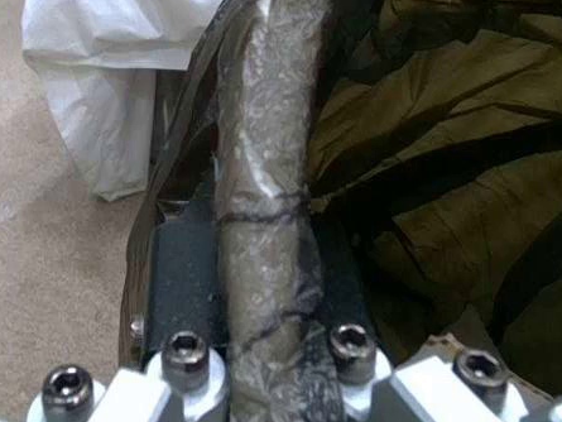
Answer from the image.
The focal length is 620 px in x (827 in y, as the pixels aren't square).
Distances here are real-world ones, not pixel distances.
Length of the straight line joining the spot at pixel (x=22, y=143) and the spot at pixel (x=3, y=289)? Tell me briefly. Looks like 229 millimetres.
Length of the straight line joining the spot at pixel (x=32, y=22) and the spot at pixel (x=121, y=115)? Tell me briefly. Looks like 129 millimetres.
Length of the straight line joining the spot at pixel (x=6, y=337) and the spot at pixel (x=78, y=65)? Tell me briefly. Looks like 216 millimetres.
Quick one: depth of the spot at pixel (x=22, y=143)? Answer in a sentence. It's about 803 millimetres away.
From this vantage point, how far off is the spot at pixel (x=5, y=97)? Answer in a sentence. That's 877 millimetres.
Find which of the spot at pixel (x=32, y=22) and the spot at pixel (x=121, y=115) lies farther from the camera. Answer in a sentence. That's the spot at pixel (x=121, y=115).
